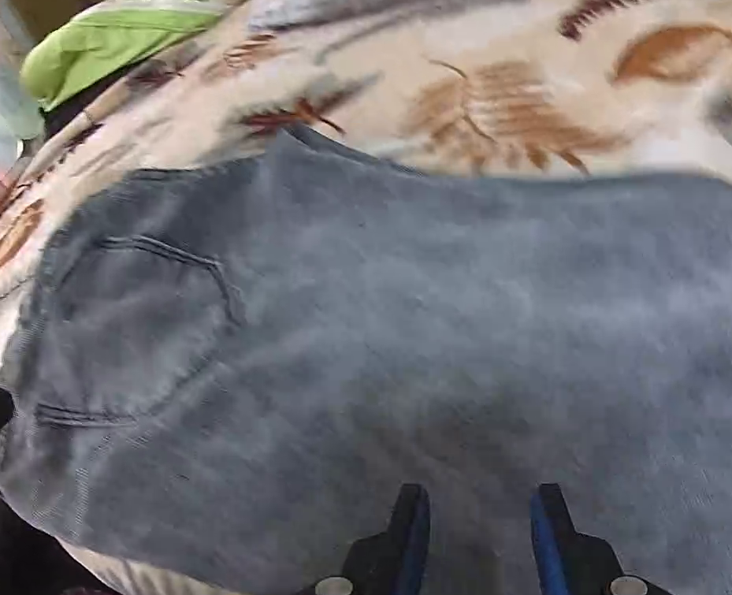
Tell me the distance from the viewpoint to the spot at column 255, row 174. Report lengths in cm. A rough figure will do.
29cm
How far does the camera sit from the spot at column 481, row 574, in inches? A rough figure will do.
5in
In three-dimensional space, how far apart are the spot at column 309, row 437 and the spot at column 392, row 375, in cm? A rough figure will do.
4cm
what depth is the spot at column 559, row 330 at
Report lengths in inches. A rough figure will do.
6in
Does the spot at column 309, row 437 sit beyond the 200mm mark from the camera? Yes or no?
no
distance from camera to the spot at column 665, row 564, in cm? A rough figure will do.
11cm
